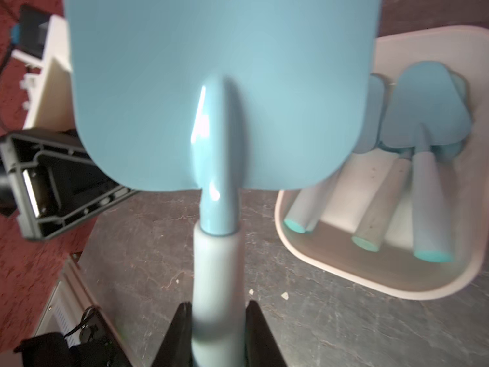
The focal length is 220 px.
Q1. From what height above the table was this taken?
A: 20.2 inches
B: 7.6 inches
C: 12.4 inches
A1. C

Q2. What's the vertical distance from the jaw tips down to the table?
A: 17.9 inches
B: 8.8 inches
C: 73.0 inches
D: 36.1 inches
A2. B

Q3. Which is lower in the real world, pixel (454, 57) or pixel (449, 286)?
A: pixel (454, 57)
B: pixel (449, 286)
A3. A

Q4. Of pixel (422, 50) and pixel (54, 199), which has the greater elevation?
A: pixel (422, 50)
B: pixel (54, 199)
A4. B

